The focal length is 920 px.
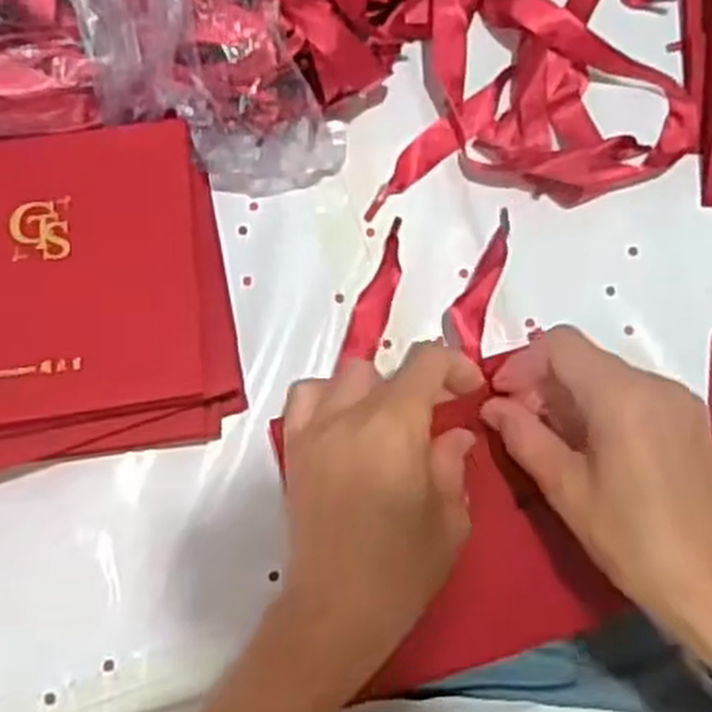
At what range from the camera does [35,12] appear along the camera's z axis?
41.8cm

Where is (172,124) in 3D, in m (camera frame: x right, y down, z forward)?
(-0.090, -0.113, 0.436)

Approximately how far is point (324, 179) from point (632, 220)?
16.8 cm

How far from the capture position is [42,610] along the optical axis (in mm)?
469

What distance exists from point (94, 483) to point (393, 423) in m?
0.178

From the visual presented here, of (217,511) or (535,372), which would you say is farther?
(217,511)

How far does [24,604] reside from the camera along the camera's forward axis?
469mm

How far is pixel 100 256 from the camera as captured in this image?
1.390 feet

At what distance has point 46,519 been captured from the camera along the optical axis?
0.474 m

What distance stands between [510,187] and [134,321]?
215mm

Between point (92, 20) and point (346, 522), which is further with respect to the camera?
point (92, 20)

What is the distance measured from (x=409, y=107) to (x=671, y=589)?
0.912ft

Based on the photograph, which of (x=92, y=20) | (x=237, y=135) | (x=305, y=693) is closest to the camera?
(x=305, y=693)

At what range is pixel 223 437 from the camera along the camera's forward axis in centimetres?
47.5

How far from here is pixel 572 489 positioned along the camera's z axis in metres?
0.395

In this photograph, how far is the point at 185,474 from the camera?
473mm

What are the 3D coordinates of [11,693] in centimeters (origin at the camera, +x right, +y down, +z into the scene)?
(-15.9, 15.1, 46.2)

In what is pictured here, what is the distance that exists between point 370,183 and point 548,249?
0.103m

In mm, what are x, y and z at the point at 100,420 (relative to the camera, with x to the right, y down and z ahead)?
(-113, 26, 421)

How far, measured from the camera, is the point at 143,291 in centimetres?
42.1

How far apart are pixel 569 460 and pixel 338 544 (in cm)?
10.5

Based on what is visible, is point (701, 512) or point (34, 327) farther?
point (34, 327)

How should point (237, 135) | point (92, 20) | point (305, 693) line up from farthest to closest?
point (237, 135) → point (92, 20) → point (305, 693)
